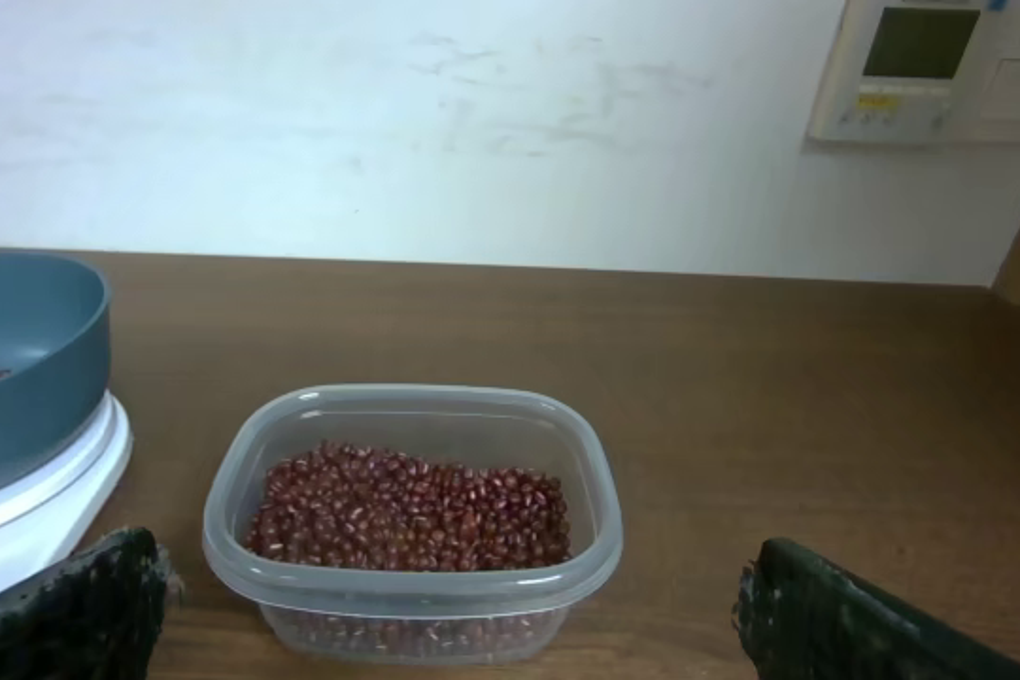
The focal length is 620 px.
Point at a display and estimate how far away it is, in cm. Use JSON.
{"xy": [922, 38], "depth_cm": 50.8}
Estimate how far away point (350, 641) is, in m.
0.237
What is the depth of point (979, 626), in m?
0.283
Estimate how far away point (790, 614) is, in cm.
8.4
